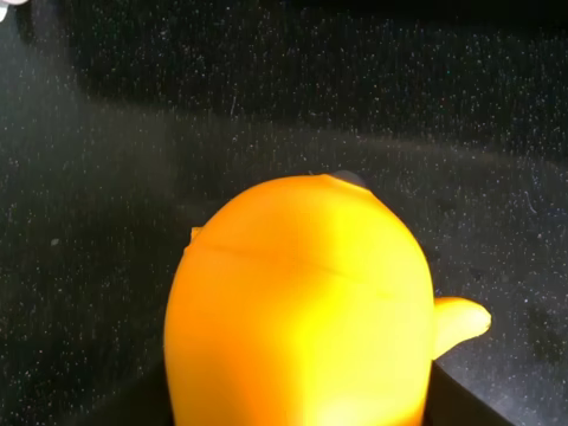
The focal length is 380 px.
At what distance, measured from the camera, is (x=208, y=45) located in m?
0.230

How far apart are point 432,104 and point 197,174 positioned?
0.449 ft

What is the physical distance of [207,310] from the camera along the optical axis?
6.8 cm

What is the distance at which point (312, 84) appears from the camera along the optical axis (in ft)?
0.728

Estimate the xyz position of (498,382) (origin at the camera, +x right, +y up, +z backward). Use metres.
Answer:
(0.099, -0.078, -0.177)

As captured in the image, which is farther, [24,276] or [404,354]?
[24,276]

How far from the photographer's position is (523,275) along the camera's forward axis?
0.191 m

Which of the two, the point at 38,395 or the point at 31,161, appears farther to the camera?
the point at 31,161

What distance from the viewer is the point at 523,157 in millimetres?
208

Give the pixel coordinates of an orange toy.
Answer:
(299, 308)

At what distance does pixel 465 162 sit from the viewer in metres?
0.208

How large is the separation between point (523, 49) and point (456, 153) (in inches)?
3.18

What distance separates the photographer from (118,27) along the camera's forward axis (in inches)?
9.22

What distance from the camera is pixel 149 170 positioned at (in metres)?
0.207

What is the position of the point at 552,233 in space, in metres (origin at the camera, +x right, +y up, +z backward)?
(0.136, -0.011, -0.197)

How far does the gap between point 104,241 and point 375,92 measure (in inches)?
6.66

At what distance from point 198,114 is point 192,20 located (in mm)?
66

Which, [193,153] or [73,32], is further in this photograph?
[73,32]
